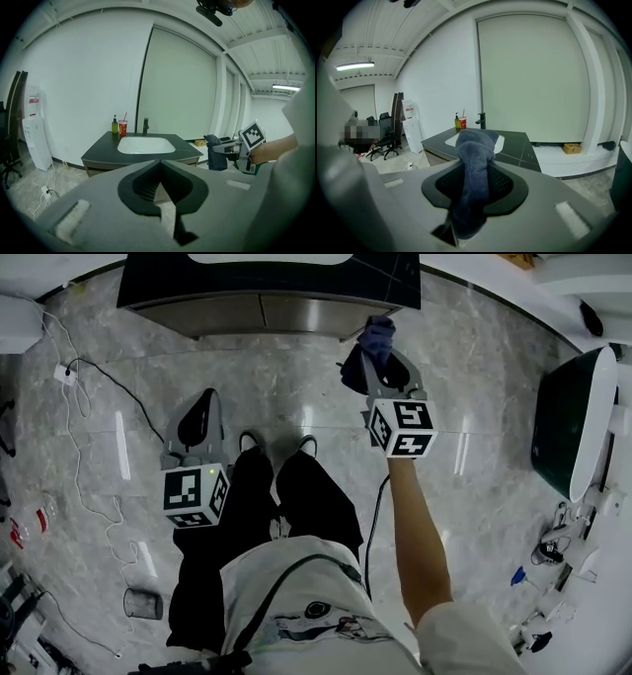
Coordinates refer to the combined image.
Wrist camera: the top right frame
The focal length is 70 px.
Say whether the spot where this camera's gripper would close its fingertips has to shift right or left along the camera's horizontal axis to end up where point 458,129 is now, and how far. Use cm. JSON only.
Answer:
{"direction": "left", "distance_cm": 19.4}

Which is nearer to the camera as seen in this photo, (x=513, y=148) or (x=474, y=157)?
(x=474, y=157)

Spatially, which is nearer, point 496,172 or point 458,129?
point 496,172

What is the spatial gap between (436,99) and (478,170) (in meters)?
1.278

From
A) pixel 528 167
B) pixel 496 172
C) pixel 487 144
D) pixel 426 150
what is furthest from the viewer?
pixel 426 150

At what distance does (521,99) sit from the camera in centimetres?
70.8

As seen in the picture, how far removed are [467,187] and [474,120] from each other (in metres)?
0.806

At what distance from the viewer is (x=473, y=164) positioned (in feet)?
0.300

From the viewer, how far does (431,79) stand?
1.015 m

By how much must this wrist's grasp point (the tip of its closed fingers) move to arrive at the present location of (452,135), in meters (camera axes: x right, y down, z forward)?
(-0.213, 0.042, 0.524)

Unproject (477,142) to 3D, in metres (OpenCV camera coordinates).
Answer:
(0.001, 0.023, 0.098)

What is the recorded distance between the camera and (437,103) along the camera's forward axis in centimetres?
108.7

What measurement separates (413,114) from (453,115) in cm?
118.2

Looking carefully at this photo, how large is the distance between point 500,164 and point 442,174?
69mm

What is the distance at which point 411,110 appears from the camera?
4.317ft

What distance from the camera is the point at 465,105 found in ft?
2.920

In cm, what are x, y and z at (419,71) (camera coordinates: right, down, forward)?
(-121.0, -114.9, 110.9)

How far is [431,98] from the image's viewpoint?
44.23 inches

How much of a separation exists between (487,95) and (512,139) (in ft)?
1.978

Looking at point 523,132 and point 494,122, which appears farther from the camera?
point 494,122

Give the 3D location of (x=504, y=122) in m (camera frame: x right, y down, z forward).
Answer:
(0.328, -0.043, 0.851)

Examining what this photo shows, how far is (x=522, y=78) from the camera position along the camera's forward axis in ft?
2.110

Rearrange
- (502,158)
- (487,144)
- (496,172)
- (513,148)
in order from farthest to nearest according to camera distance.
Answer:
1. (513,148)
2. (502,158)
3. (487,144)
4. (496,172)

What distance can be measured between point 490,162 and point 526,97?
33.81 inches

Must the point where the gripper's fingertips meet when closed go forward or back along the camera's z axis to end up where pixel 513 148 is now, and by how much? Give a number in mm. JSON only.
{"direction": "forward", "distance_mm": 281}

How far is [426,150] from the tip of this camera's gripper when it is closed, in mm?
633

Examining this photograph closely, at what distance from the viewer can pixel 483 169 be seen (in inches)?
3.57
